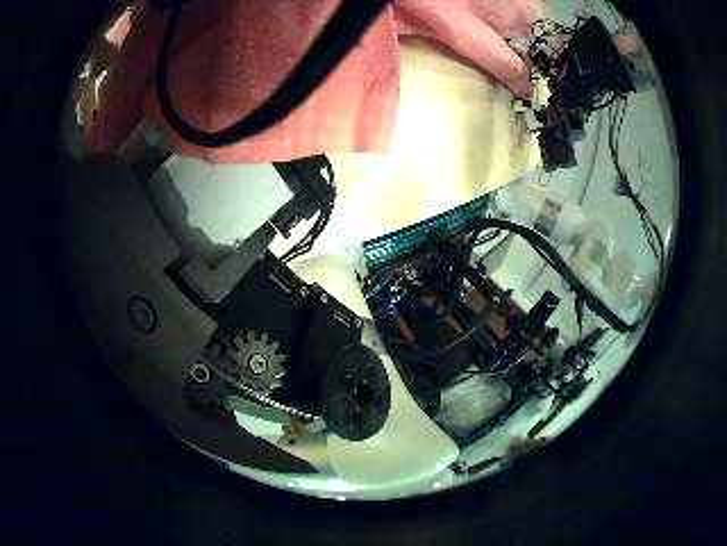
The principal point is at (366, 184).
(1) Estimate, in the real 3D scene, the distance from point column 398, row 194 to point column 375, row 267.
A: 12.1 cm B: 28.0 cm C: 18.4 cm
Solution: C
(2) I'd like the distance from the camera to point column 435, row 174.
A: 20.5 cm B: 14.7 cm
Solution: A
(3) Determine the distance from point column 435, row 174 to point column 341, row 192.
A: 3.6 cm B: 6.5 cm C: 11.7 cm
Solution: C
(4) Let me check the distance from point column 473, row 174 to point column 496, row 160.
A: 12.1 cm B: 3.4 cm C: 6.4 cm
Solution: C
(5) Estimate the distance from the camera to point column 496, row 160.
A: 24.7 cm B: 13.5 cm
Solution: A
